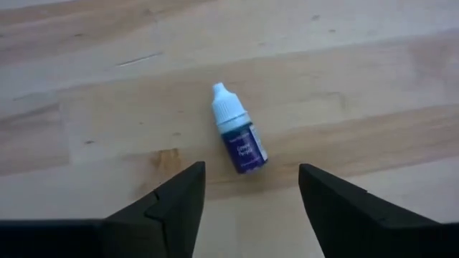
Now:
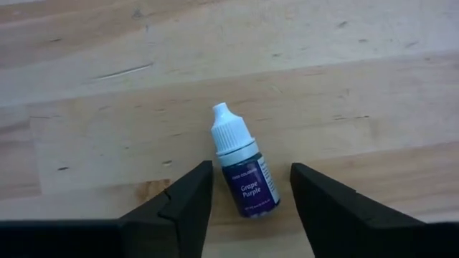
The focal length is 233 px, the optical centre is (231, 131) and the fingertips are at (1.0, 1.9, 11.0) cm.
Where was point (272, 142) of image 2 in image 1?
[261, 114]
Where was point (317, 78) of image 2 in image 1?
[295, 62]
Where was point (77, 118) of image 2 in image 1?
[99, 100]
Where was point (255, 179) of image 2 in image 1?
[248, 141]
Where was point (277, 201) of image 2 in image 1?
[266, 158]
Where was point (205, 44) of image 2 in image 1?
[204, 36]
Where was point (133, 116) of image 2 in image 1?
[147, 97]
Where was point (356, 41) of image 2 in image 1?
[326, 31]
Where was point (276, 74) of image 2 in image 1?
[262, 60]
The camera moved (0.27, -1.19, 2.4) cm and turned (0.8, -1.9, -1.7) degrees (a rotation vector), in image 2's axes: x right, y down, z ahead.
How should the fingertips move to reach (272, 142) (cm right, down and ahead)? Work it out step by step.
Same point in image 1: (261, 114)
Lens distortion: small
Without the rotation = (261, 114) rotated by (-0.8, 1.9, 1.7) degrees = (269, 118)
Shift in y = 118 - 142 = -24 px
Pixels from centre = 118 - 131 = -13 px
Depth = (focal length · move down - pixels from centre · move ahead) / shift = (233 · (-1.19) - (-13) · 2.4) / (-24) = (-277.27 - (-31.2)) / (-24) = -246.07 / (-24) = 10.3 cm
Right of the camera = (x - centre x) · depth / focal length = (272 - 231) · 10.3 / 233 = 1.8 cm
Down from the camera = (y - centre y) · depth / focal length = (142 - 131) · 10.3 / 233 = 0.5 cm
From the fingertips = (right, down, depth) - fingertips = (1.8, 0.5, 10.3) - (1.0, 1.9, 11.0) = (0.8, -1.4, -0.7) cm
If I closed now, would that point be between the fingertips? maybe
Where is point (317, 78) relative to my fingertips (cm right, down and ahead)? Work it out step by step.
Same point in image 1: (295, 62)
Lens distortion: small
Without the rotation = (295, 62) rotated by (-0.8, 1.9, 1.7) degrees = (305, 67)
Shift in x = 305 - 317 = -12 px
Pixels from centre = 305 - 231 = 74 px
Depth = (focal length · move right - pixels from centre · move ahead) / shift = (233 · 0.27 - 74 · 2.4) / (-12) = (62.91 - 177.6) / (-12) = -114.69 / (-12) = 9.6 cm
Right of the camera = (x - centre x) · depth / focal length = (317 - 231) · 9.6 / 233 = 3.5 cm
Down from the camera = (y - centre y) · depth / focal length = (78 - 131) · 9.6 / 233 = -2.2 cm
From the fingertips = (right, down, depth) - fingertips = (3.5, -2.2, 9.6) - (1.0, 1.9, 11.0) = (2.5, -4.1, -1.4) cm
If I closed now, would that point be between the fingertips? no
